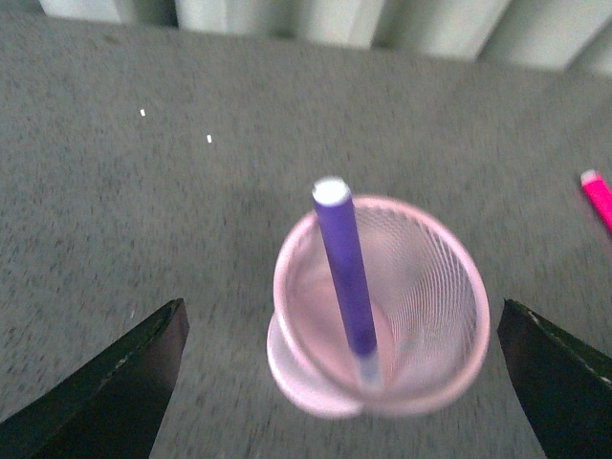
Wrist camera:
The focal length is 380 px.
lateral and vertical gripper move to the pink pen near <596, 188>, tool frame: Right by 25.3 centimeters, down by 6.4 centimeters.
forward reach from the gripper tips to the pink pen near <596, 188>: 23.7 centimeters.
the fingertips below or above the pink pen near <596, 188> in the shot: Below.
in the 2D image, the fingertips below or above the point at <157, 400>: Above.
